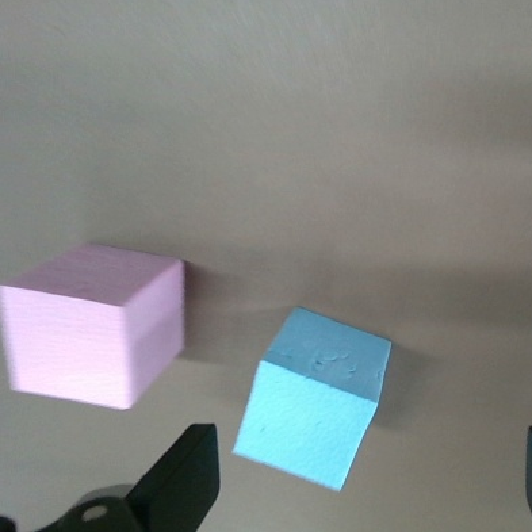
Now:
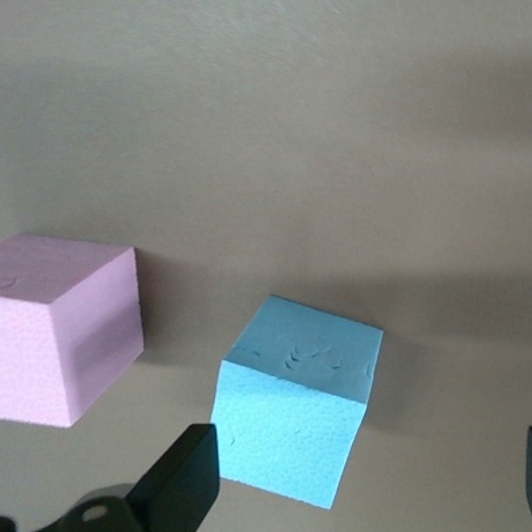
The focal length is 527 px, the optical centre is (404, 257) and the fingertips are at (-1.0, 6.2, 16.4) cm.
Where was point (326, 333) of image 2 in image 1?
[345, 341]
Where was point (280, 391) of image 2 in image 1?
[307, 389]
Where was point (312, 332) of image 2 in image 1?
[332, 340]
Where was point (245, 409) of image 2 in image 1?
[276, 402]
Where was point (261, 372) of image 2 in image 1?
[293, 372]
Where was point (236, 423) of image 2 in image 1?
[267, 413]
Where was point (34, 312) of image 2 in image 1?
[108, 312]
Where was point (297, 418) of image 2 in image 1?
[319, 411]
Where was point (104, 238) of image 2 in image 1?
[157, 250]
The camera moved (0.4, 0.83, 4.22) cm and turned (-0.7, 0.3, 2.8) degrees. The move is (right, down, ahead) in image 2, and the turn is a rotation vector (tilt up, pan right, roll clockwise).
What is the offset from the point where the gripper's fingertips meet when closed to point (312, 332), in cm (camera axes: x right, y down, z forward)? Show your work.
Same point in image 1: (332, 340)
Lens distortion: small
With the camera's turn undone = (332, 340) rotated by (0.7, -0.3, -2.8) degrees = (333, 337)
Parallax in x = 333 - 312 = 21 px
Pixels from centre = 333 - 404 = -71 px
Depth = (focal length × move right - pixels from centre × move ahead) / parallax = (527 × 0.4 - (-71) × 4.22) / 21 = (210.8 - (-299.62)) / 21 = 510.42 / 21 = 24.3 cm
Right of the camera = (x - centre x) × depth / focal length = (312 - 404) × 24.3 / 527 = -4.2 cm
Down from the camera = (y - centre y) × depth / focal length = (332 - 257) × 24.3 / 527 = 3.5 cm
From the fingertips = (right, down, depth) - fingertips = (-4.2, 3.5, 24.3) - (-1.0, 6.2, 16.4) = (-3.2, -2.7, 7.9) cm
Is that point where the fingertips would close? no
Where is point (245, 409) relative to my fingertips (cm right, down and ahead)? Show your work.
Same point in image 1: (276, 402)
Lens distortion: small
With the camera's turn undone = (276, 402) rotated by (0.7, -0.3, -2.8) degrees = (281, 401)
Parallax in x = 281 - 245 = 36 px
Pixels from centre = 281 - 404 = -123 px
Depth = (focal length × move right - pixels from centre × move ahead) / parallax = (527 × 0.4 - (-123) × 4.22) / 36 = (210.8 - (-519.06)) / 36 = 729.86 / 36 = 20.3 cm
Right of the camera = (x - centre x) × depth / focal length = (245 - 404) × 20.3 / 527 = -6.1 cm
Down from the camera = (y - centre y) × depth / focal length = (409 - 257) × 20.3 / 527 = 5.9 cm
From the fingertips = (right, down, depth) - fingertips = (-6.1, 5.9, 20.3) - (-1.0, 6.2, 16.4) = (-5.1, -0.3, 3.9) cm
Is that point where the fingertips would close? no
